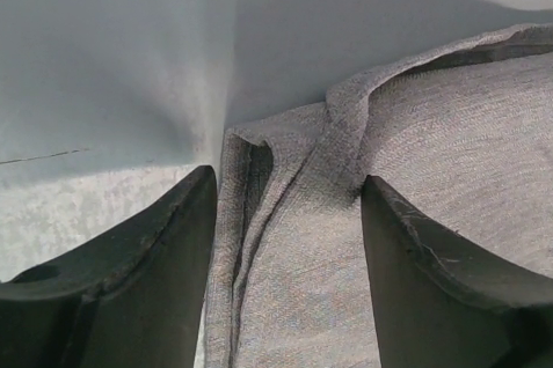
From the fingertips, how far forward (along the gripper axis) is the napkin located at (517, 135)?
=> I'd say 0.05 meters.
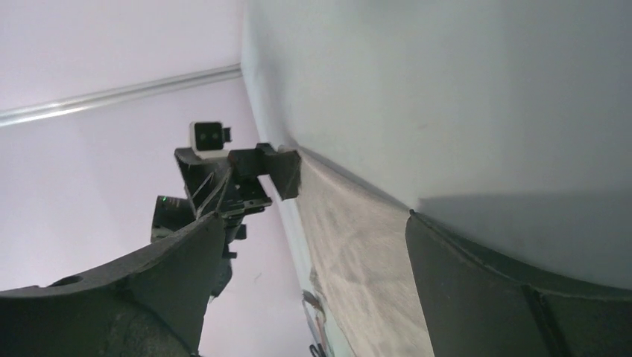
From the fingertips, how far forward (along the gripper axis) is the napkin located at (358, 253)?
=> I'd say 0.03 meters.
